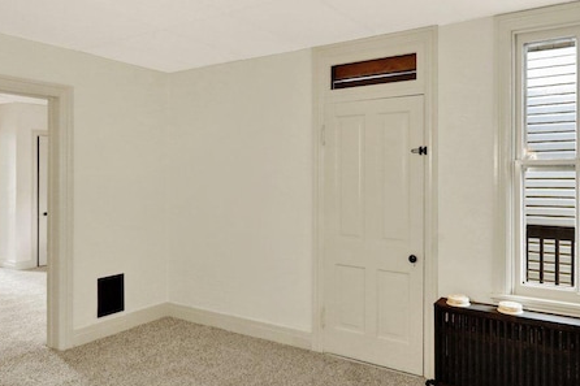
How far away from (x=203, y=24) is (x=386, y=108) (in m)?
1.47

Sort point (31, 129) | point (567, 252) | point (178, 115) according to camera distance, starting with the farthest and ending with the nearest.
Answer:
1. point (31, 129)
2. point (178, 115)
3. point (567, 252)

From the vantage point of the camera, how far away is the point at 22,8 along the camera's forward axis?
2.99 m

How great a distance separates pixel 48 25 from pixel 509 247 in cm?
354

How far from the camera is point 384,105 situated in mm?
3416

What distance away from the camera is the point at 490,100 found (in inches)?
117

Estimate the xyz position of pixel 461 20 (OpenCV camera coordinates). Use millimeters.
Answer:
(1167, -1177, 3034)

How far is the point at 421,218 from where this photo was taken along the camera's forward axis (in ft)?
10.7

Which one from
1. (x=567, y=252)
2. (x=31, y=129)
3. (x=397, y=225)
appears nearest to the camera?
(x=567, y=252)

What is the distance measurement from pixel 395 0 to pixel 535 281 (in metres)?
2.02

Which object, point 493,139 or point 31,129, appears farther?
point 31,129

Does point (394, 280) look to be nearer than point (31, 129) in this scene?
Yes

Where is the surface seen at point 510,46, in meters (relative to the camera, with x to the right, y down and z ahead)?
(1.44, -0.96, 2.90)

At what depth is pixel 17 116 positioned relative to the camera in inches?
288

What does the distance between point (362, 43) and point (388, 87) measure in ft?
1.38

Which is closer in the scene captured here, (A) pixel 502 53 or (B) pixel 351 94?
(A) pixel 502 53

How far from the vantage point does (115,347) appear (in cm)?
395

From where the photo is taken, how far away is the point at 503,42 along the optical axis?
2.91 m

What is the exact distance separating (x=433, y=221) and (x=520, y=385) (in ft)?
3.80

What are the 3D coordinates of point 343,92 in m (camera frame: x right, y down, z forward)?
(0.44, -0.80, 3.62)

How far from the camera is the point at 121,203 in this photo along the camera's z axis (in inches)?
172

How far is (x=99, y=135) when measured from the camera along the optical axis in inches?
165

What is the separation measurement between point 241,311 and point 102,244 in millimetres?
1403
